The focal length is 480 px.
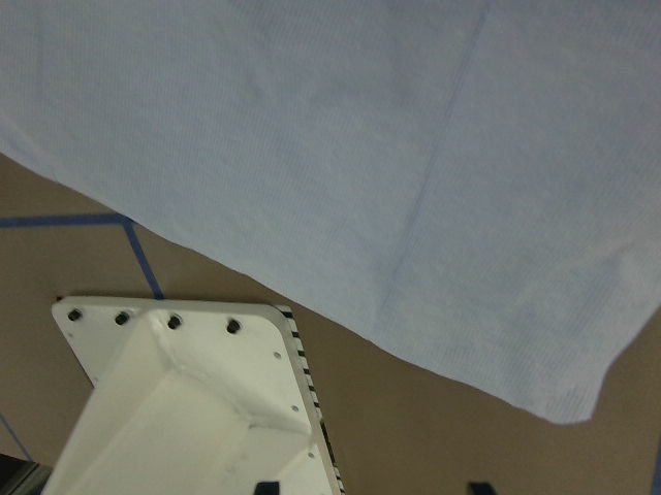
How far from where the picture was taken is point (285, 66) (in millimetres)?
252

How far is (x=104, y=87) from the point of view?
11.72 inches

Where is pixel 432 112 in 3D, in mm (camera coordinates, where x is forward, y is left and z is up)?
(242, -51, 67)

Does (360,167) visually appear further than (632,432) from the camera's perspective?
No

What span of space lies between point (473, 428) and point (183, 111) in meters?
0.309

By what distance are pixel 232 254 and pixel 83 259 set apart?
6.58 inches

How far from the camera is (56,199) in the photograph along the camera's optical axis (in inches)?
15.14

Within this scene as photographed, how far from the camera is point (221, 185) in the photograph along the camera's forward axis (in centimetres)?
30.6

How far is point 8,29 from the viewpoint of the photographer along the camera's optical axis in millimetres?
292

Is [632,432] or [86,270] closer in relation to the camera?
[632,432]

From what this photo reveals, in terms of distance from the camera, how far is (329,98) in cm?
25.4

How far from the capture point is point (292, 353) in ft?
1.289

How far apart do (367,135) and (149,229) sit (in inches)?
7.87

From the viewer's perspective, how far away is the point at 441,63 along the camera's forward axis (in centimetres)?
22.9

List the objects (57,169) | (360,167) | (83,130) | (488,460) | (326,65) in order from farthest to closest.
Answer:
(488,460), (57,169), (83,130), (360,167), (326,65)

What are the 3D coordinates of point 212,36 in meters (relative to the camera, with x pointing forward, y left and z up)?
(0.256, 0.064, 0.113)

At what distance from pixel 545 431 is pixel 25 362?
1.802 ft

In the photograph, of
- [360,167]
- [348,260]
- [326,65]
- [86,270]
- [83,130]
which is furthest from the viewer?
[86,270]

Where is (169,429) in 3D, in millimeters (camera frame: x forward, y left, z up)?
(416, 141, -160)

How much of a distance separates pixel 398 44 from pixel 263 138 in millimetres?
93

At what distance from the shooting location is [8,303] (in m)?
0.497

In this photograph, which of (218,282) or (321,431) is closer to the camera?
(218,282)

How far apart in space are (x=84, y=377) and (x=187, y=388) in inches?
6.48
